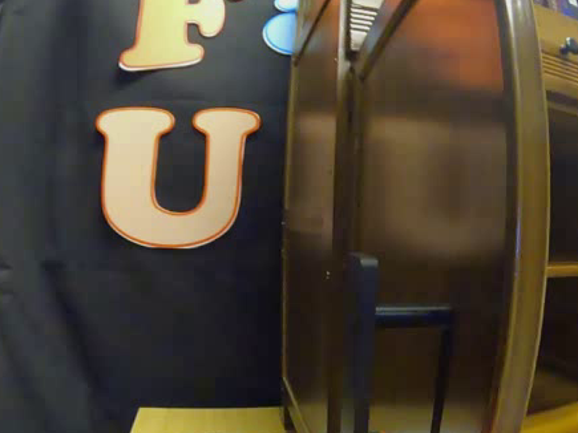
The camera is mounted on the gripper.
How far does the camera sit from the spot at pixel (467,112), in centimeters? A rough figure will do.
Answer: 14
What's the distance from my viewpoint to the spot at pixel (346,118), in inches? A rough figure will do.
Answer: 14
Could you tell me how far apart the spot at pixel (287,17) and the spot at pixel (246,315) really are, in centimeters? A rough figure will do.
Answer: 71
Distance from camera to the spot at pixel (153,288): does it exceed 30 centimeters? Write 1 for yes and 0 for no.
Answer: 1
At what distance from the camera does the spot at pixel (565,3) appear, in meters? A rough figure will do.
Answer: 0.64
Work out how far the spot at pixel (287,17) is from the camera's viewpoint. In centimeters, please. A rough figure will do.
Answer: 83
